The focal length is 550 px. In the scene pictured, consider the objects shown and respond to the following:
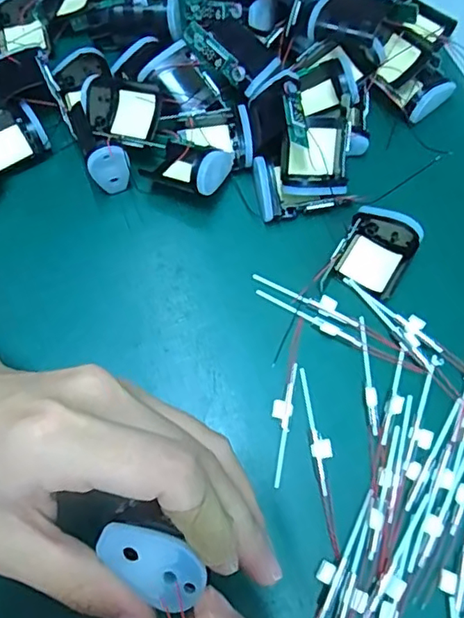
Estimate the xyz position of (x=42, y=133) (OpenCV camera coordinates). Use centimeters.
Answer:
(-11.1, -10.3, 31.1)

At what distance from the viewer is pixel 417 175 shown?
0.320 metres

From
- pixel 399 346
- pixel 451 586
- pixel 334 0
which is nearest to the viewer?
pixel 451 586

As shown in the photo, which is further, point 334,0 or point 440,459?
point 334,0

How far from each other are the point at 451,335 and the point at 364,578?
0.125 metres

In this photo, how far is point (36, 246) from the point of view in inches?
12.09

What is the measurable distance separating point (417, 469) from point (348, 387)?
48 millimetres

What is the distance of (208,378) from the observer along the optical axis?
279 millimetres

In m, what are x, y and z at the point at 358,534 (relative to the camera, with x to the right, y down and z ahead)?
(0.057, 0.101, 0.255)

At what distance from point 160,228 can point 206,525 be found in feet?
0.607

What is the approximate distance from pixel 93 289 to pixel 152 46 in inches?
5.99

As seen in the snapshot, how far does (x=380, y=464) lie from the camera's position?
26.6 centimetres

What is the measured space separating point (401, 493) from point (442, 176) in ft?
0.582

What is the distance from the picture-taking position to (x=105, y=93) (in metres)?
0.308

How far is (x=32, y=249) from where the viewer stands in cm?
30.6

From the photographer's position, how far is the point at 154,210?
1.019 feet

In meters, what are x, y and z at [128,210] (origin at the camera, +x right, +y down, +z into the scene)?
(-0.060, -0.057, 0.311)

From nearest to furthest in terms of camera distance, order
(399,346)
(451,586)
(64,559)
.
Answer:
(64,559) → (451,586) → (399,346)

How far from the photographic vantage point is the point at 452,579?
25.2 cm

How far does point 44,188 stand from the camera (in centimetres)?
31.7

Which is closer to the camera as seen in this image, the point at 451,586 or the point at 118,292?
the point at 451,586

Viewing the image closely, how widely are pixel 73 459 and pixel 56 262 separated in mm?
174
